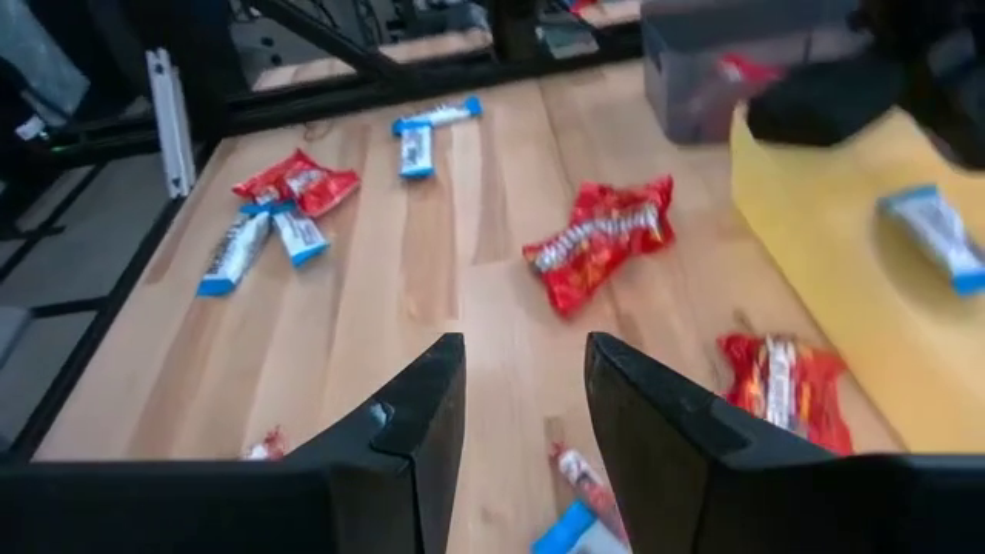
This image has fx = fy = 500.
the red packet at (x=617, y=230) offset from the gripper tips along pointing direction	0.238 meters.
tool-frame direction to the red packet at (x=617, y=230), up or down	Down.
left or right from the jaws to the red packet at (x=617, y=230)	Right.
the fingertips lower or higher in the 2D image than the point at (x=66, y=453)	Higher.
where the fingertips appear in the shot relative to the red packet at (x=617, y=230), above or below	Below.
